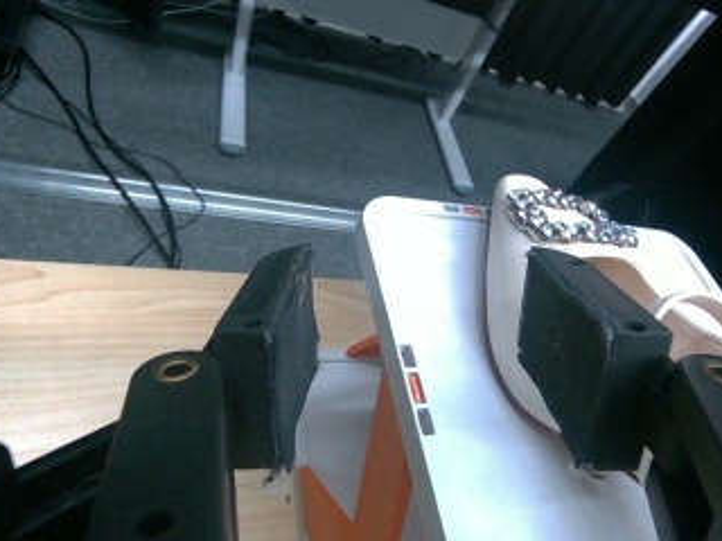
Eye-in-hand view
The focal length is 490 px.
Question: Is the point at (486, 71) nearer to the camera than the point at (592, 219), or the other way round?
Answer: The point at (592, 219).

Question: For this image, determine the depth of the point at (614, 59). A rough figure will do.
Answer: 8 ft.

Question: Between the point at (190, 50) and the point at (411, 156), what's the distance? A rough figure will do.
Answer: 3 ft.

Question: I want to know how far the point at (705, 280) is from the camera. A rough figure will do.
Answer: 1 ft.

